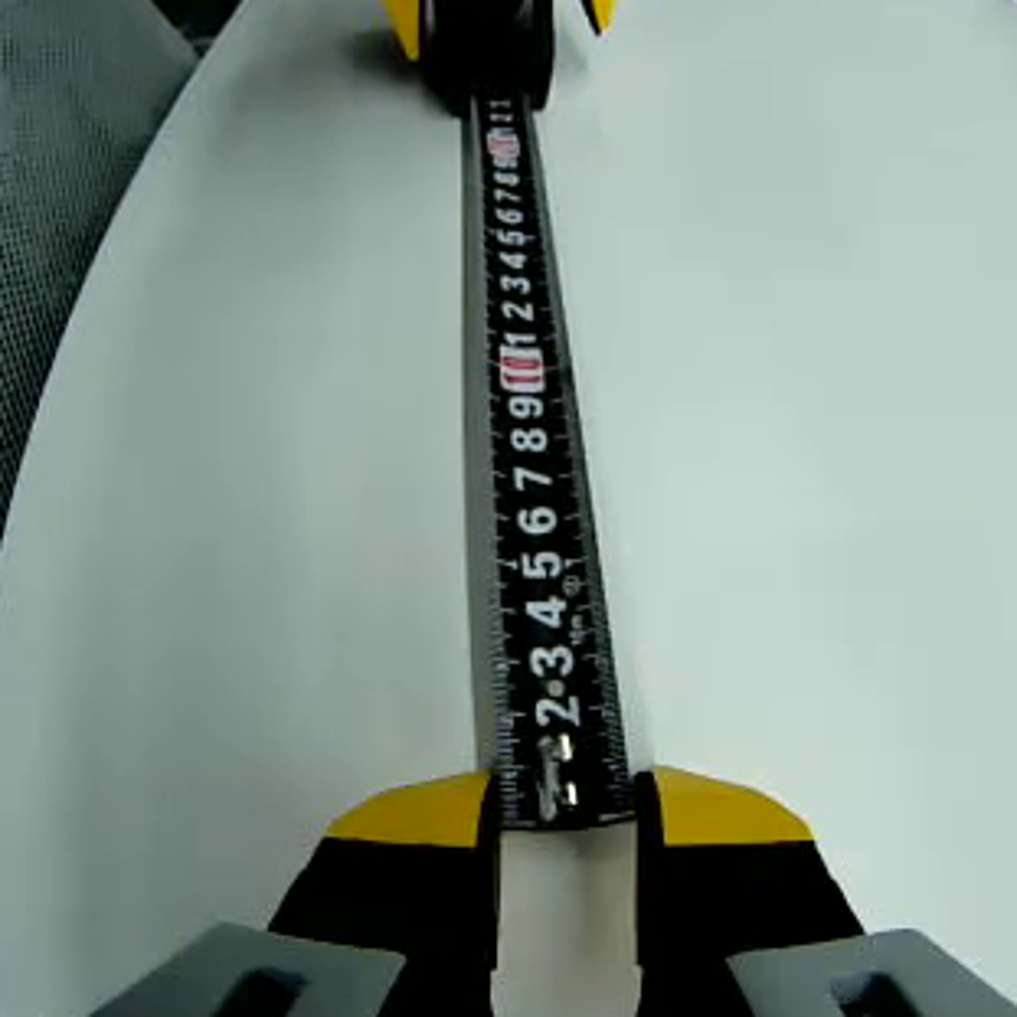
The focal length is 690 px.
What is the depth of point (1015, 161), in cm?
22.6
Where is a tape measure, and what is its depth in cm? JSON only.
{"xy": [557, 743], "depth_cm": 12.0}
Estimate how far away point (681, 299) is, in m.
0.185
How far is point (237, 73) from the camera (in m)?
0.283
